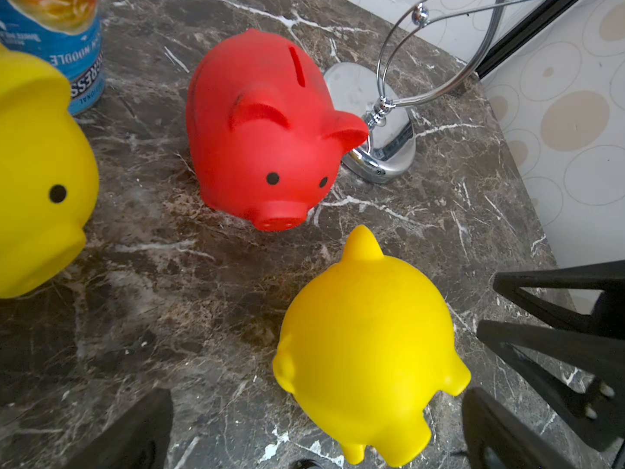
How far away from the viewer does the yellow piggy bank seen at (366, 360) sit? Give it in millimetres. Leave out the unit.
146

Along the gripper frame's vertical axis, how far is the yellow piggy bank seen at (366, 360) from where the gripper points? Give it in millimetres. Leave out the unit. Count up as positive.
-29

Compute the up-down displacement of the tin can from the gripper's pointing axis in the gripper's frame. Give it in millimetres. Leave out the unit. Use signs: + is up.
114

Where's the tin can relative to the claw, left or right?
left

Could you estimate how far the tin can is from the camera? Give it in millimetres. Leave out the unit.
135

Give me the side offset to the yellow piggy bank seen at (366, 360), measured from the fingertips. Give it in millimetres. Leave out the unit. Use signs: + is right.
26

